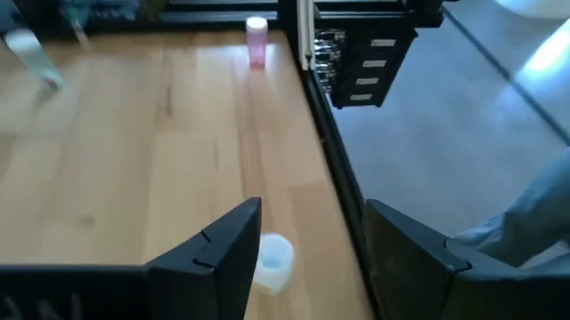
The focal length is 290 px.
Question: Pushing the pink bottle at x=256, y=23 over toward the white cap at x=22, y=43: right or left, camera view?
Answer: Left

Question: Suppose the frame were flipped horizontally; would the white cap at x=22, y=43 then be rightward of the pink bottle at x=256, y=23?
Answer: Yes

